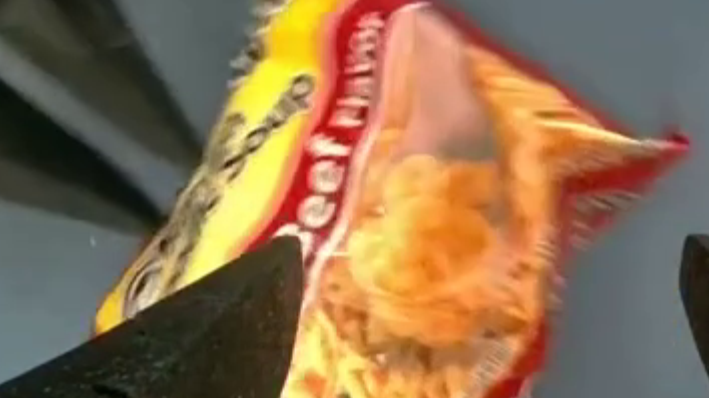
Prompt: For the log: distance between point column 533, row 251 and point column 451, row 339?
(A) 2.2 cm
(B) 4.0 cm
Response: A

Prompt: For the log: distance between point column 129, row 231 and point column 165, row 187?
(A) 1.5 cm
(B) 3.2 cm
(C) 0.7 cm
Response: B

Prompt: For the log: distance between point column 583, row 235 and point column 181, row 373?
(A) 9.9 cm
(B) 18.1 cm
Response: A

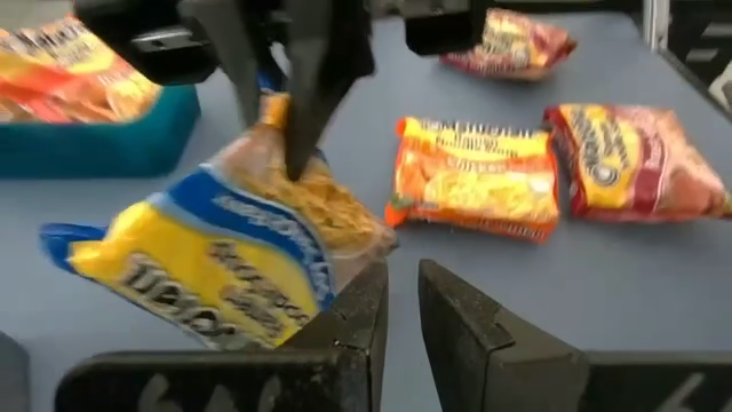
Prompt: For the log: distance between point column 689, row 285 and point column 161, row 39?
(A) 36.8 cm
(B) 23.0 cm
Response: A

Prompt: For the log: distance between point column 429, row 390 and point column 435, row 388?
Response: 0.4 cm

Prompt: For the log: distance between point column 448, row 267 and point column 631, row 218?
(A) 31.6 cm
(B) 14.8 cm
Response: B

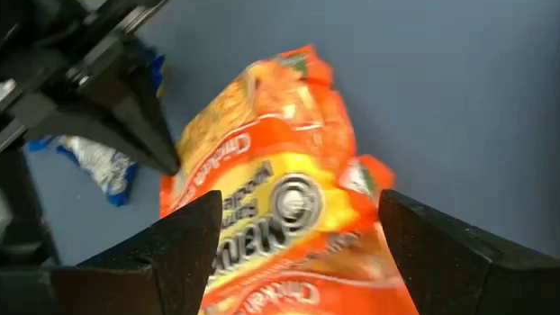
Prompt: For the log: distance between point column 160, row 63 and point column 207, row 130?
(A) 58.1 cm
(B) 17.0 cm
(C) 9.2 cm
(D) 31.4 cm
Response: C

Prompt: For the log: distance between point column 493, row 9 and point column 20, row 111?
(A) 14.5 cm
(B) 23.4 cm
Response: B

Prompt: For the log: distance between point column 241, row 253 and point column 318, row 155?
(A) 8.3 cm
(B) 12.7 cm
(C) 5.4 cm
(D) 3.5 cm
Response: C

